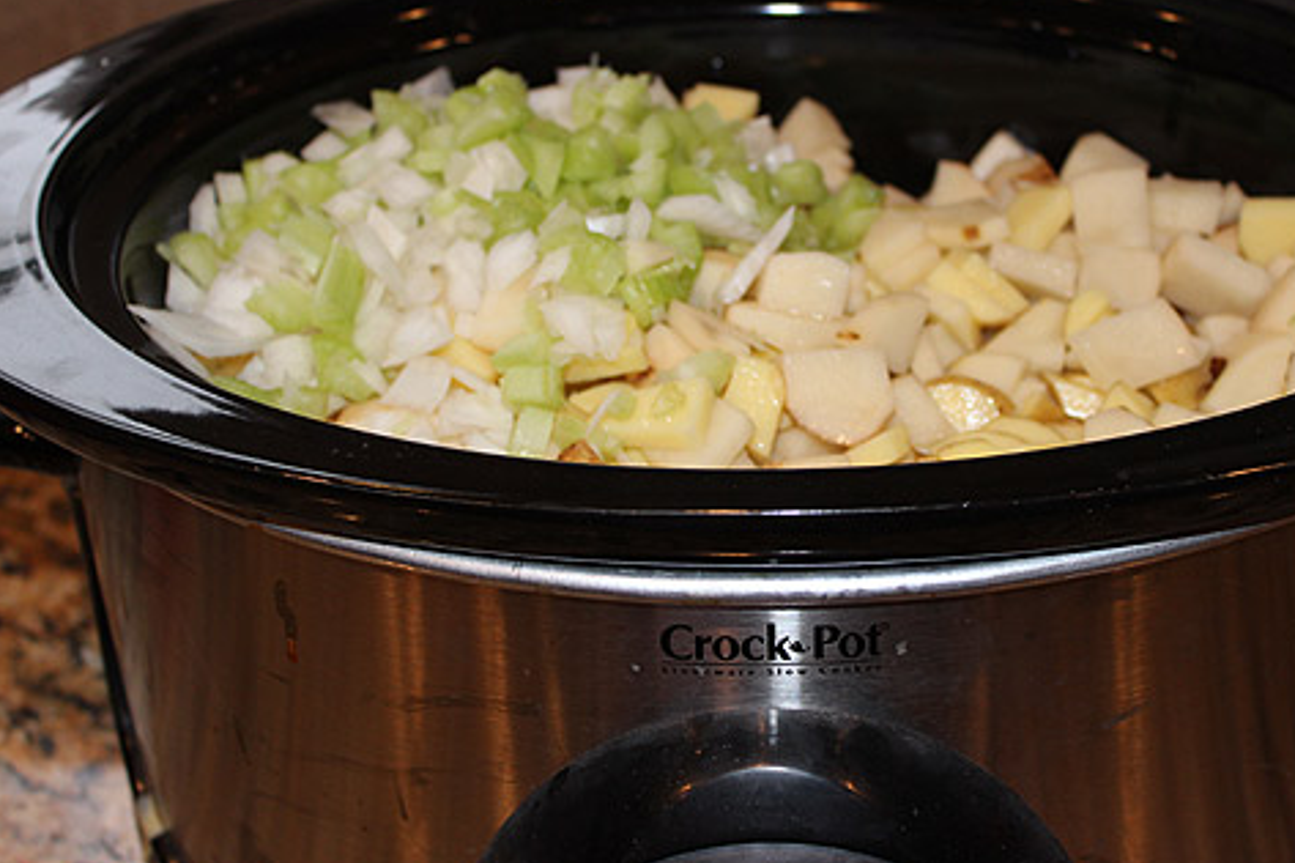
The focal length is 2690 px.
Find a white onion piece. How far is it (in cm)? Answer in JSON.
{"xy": [195, 332], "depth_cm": 58.1}
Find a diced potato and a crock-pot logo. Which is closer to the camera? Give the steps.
Diced potato: pixel (1137, 346), depth ≈ 60.1 cm
Crock-pot logo: pixel (773, 650), depth ≈ 47.3 cm
Depths: 47.3 < 60.1
Closer: crock-pot logo
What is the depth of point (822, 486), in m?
0.447
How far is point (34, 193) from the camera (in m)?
0.553
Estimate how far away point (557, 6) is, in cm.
68.9
